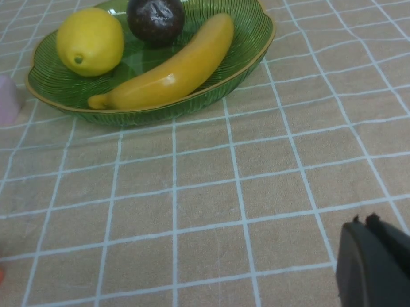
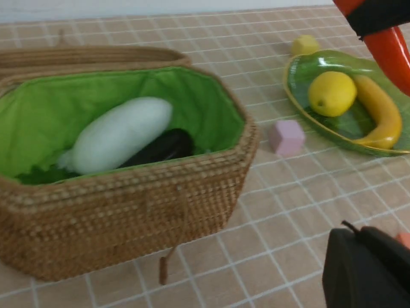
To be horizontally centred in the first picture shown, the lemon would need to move right.
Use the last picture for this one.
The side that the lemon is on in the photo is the right.
